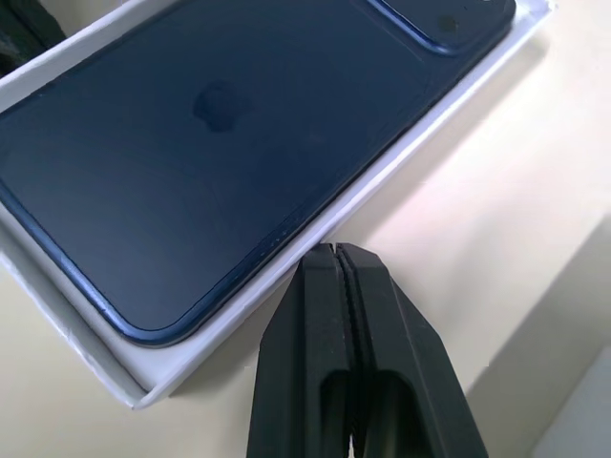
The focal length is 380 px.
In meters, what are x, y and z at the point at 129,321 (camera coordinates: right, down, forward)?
(-0.038, 0.021, 0.084)

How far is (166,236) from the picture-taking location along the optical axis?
0.089 metres

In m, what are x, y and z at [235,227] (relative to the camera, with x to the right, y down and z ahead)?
(-0.016, 0.000, 0.090)

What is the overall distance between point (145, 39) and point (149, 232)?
60 mm

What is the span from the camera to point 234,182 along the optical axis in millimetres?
94

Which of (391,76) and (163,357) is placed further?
(391,76)

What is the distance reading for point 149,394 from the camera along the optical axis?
3.11 inches

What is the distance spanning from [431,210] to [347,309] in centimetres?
6.0

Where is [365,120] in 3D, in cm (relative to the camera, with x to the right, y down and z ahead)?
(1.8, -3.0, 10.4)

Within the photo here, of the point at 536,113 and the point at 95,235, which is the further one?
the point at 536,113

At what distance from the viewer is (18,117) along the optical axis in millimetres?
95

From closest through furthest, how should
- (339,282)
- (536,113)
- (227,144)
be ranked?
1. (339,282)
2. (227,144)
3. (536,113)

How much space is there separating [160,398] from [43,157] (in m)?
0.065

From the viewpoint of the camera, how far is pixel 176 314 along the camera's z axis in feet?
0.277

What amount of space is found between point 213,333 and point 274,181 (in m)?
0.039

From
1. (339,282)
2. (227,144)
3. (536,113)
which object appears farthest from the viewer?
(536,113)

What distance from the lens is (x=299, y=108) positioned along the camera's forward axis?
10.2 centimetres

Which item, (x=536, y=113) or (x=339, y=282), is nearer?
(x=339, y=282)

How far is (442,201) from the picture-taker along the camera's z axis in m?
0.117

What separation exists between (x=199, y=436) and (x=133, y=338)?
0.097ft

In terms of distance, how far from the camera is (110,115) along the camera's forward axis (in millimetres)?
96

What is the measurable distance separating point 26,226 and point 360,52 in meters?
0.101

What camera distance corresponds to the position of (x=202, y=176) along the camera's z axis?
0.093 metres
